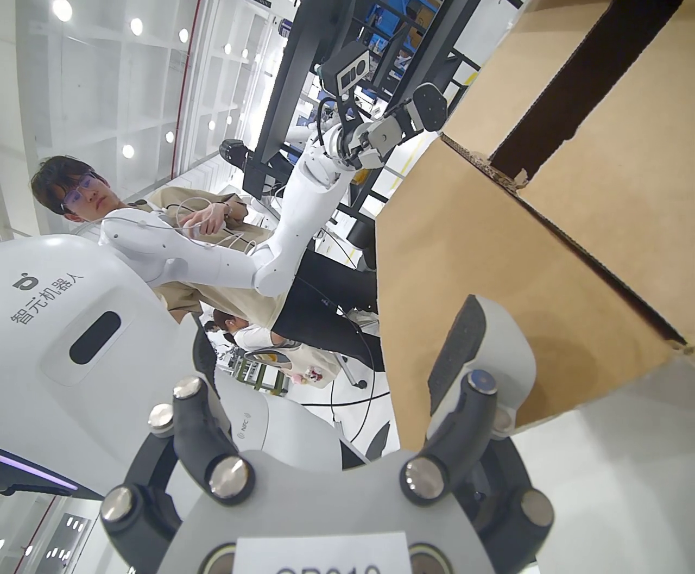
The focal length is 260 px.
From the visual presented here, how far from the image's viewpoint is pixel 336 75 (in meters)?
0.336

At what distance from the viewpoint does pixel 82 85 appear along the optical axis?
275.6 centimetres

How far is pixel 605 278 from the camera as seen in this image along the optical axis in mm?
93

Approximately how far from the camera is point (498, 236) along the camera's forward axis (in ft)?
0.472

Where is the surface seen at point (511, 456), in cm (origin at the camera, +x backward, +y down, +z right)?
(-7.3, 4.8, 4.9)

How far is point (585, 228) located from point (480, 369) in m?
0.085

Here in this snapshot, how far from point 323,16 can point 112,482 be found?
3.590 feet

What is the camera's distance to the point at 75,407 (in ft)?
0.749

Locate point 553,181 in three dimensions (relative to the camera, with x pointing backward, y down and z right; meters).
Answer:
(-0.126, -0.054, 0.107)

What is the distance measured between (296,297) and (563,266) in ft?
2.788

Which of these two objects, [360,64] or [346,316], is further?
[346,316]

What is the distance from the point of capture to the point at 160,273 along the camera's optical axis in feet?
1.659

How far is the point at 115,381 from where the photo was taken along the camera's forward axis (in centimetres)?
26.2

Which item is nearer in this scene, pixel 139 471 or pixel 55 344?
pixel 139 471

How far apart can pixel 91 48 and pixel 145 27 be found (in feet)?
2.790

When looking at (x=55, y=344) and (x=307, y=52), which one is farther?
(x=307, y=52)

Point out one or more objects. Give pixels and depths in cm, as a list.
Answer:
- brown cardboard box (542,217): 12.7 cm

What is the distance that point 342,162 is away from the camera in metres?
0.445
